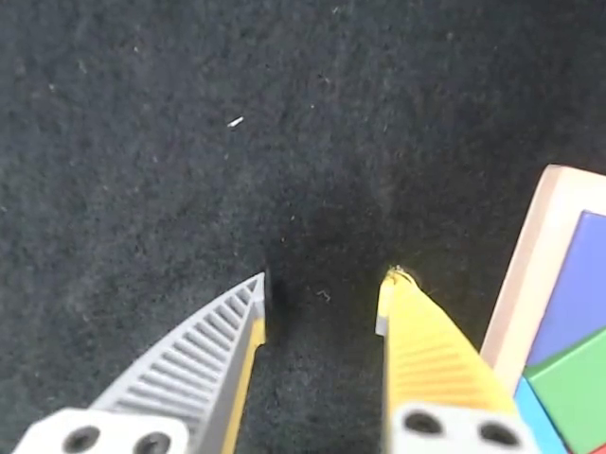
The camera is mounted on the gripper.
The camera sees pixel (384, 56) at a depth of 11.5cm.
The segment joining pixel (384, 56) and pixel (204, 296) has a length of 8.3cm.
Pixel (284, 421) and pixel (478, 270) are 7.4cm apart.
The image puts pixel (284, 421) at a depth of 13.3cm.
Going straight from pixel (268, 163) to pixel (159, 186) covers 3.1cm.
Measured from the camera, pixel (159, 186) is 11.9cm away.
